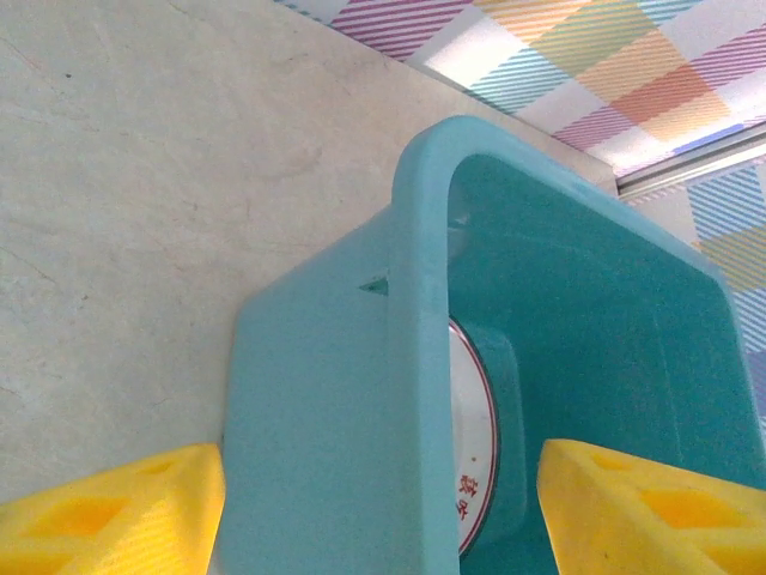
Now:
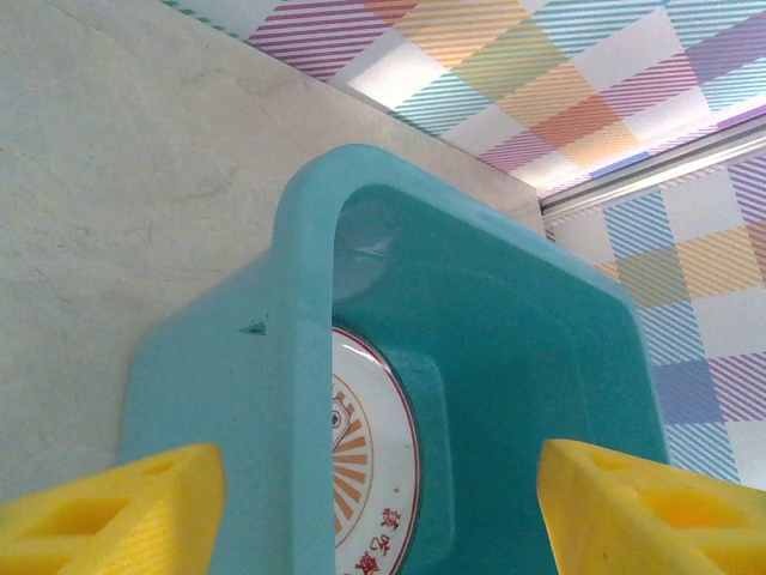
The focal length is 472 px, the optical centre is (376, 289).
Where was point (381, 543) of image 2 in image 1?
[459, 507]
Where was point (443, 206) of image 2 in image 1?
[540, 176]
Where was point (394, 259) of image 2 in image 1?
[484, 231]
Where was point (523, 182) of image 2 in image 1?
[599, 160]
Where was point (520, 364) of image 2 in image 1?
[598, 343]
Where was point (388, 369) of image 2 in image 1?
[466, 341]
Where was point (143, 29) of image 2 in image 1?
[239, 18]
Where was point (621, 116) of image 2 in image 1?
[714, 86]
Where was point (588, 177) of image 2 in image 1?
[672, 154]
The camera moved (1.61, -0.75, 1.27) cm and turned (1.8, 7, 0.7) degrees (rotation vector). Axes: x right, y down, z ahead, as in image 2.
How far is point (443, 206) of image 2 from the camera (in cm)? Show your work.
In image 1: (540, 176)
Lens distortion: small
Corrected for the turn = (540, 176) rotated by (-1.8, -7, -0.7) degrees = (476, 194)
Parallax in x = 476 - 443 = 33 px
Pixels from centre = 476 - 376 = 100 px
Depth = (focal length × move right - pixels from centre × move ahead) / parallax = (472 × 1.61 - 100 × 1.27) / 33 = (759.92 - 127) / 33 = 632.92 / 33 = 19.2 cm
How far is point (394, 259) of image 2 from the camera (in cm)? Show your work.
In image 1: (484, 231)
Lens distortion: small
Corrected for the turn = (484, 231) rotated by (-1.8, -7, -0.7) degrees = (424, 246)
Parallax in x = 424 - 394 = 30 px
Pixels from centre = 424 - 376 = 48 px
Depth = (focal length × move right - pixels from centre × move ahead) / parallax = (472 × 1.61 - 48 × 1.27) / 30 = (759.92 - 60.96) / 30 = 698.96 / 30 = 23.3 cm
